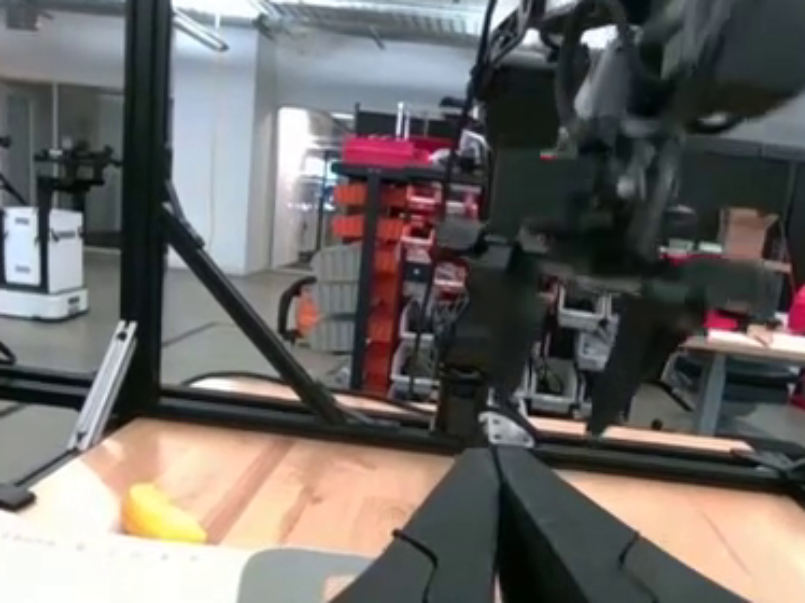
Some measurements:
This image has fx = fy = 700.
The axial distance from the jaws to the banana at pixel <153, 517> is 0.316 meters.
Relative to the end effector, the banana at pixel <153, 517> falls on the left.
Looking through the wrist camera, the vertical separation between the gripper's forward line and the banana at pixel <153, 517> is 0.220 meters down.
